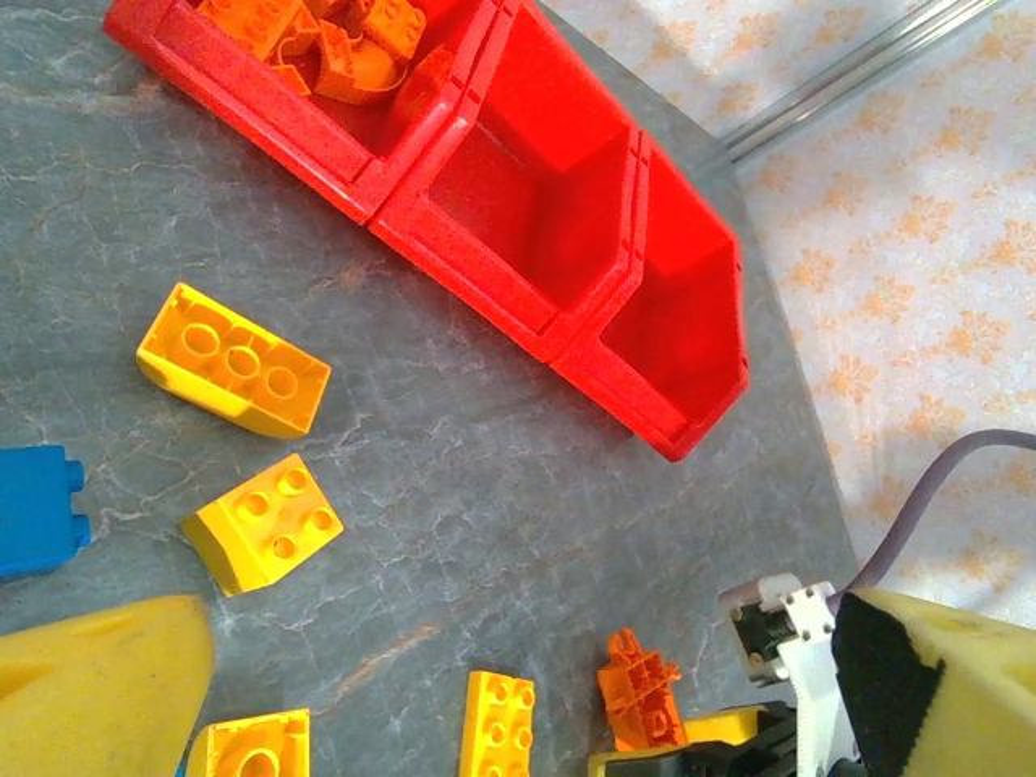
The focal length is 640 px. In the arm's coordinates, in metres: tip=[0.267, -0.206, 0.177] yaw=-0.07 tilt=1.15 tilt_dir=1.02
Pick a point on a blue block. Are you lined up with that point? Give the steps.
Blue block: at (41, 530)
Going straight down, the gripper lands at: (147, 683)
Offset right in the image ≈ -0.044 m
Offset up in the image ≈ 0.034 m
Image right, in the arm's axes = (cos(yaw), sin(yaw)) = (cos(-0.07), sin(-0.07)) = (0.998, -0.070)
Image up, in the arm's axes = (-sin(yaw), cos(yaw)) = (0.070, 0.998)
Move = offset right × image right + offset up × image up = -0.044 × (0.998, -0.070) + 0.034 × (0.070, 0.998) = (-0.042, 0.037) m
Goal = tip + move = (0.267, -0.206) + (-0.042, 0.037) = (0.225, -0.169) m
Length of the move = √((-0.042)² + 0.037²) = 0.056 m
Lined up (within 0.02 m)? 0.056 ≥ 0.02, so no
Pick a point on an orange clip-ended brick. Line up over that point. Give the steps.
Orange clip-ended brick: at (635, 680)
Going straight down, the gripper lands at: (147, 683)
Offset right in the image ≈ 0.221 m
Offset up in the image ≈ 0.009 m
Image right, in the arm's axes = (cos(yaw), sin(yaw)) = (cos(-0.07), sin(-0.07)) = (0.998, -0.070)
Image up, in the arm's axes = (-sin(yaw), cos(yaw)) = (0.070, 0.998)
Move = offset right × image right + offset up × image up = 0.221 × (0.998, -0.070) + 0.009 × (0.070, 0.998) = (0.221, -0.006) m
Goal = tip + move = (0.267, -0.206) + (0.221, -0.006) = (0.488, -0.212) m
Length of the move = √(0.221² + (-0.006)²) = 0.221 m
Already lined up (within 0.02 m)? 0.221 ≥ 0.02, so no
